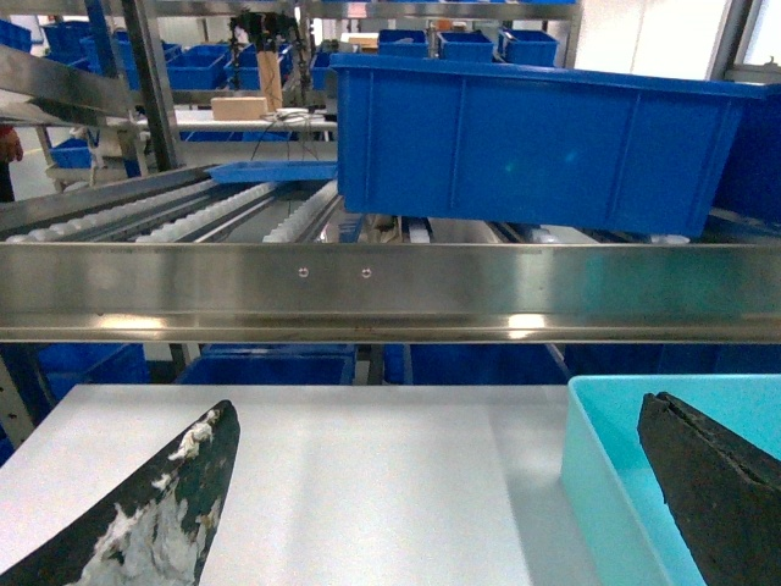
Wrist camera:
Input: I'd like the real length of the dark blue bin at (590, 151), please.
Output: 0.445 m
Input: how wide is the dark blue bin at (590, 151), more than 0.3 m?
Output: No
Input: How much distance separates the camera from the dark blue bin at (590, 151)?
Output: 0.560 m
